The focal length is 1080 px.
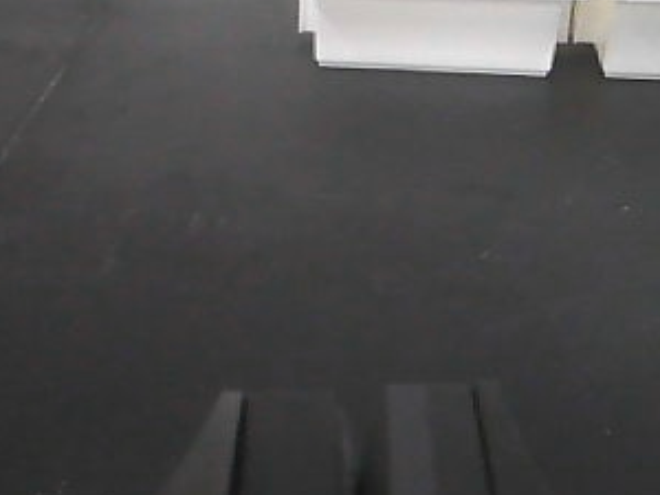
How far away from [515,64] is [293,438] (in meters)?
0.505

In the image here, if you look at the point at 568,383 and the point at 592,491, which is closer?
the point at 592,491

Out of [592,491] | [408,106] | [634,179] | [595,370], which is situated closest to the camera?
[592,491]

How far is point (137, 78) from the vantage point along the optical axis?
22.89 inches

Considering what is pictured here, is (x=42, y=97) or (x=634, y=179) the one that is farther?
(x=42, y=97)

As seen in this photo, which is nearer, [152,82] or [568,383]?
[568,383]

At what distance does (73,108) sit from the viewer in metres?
0.552

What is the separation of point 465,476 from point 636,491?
0.253 metres

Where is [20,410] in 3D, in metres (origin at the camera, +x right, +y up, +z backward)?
(-0.100, -0.053, -0.361)

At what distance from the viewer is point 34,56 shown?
60.7 centimetres

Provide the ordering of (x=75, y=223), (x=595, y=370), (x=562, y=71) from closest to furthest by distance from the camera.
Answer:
1. (x=595, y=370)
2. (x=75, y=223)
3. (x=562, y=71)

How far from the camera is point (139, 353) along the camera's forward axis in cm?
38.6

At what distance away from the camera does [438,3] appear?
567 millimetres

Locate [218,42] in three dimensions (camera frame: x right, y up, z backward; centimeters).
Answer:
(-6.4, 11.8, -62.5)

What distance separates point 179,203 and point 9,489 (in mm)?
170

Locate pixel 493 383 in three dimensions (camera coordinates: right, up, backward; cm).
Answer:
(5.6, -4.7, -37.3)

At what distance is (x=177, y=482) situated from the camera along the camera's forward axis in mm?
98

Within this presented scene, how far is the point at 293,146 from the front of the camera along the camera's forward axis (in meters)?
0.517

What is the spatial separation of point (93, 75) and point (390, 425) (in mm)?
510

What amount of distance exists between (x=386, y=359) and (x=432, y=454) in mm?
283

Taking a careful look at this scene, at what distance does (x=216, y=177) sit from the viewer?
1.612ft

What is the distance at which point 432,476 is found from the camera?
0.098m

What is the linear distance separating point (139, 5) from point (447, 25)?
0.211m
